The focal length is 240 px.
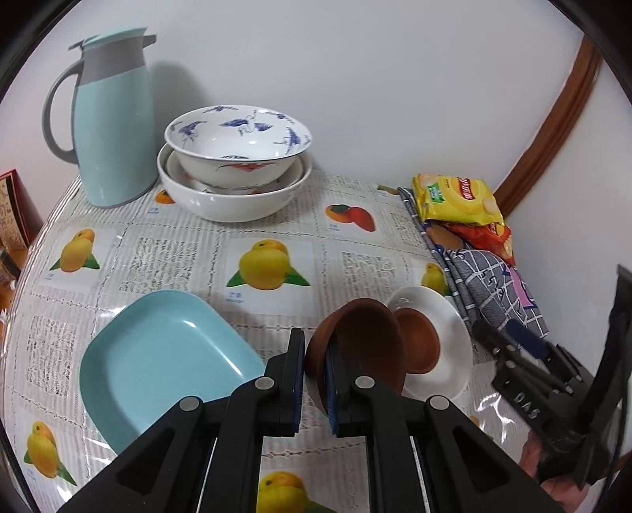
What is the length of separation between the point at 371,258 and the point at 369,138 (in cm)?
23.6

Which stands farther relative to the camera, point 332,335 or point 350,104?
point 350,104

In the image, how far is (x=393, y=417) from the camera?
5.7 cm

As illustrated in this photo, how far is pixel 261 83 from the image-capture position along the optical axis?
274 mm

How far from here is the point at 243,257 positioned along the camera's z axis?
0.828 ft

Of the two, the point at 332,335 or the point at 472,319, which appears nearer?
the point at 332,335

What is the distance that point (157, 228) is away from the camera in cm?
24.3

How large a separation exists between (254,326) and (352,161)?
0.352m

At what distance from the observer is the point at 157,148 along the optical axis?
31.1cm

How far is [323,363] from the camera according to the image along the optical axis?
0.097m

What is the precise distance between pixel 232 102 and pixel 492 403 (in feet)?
1.944

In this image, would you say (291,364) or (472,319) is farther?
(472,319)

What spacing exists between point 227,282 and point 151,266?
0.088 meters

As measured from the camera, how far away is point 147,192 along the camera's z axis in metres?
0.271

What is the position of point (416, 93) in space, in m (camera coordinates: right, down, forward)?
(0.182, -0.314, 0.305)

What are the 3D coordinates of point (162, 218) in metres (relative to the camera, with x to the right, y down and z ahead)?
(-0.185, -0.069, 0.253)

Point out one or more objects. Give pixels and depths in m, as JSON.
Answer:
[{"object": "brown bowl", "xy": [363, 347], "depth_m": 0.138}, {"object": "blue plate", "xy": [158, 355], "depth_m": 0.162}, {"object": "worktop", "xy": [174, 253], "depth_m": 0.233}]

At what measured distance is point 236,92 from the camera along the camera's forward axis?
0.910ft
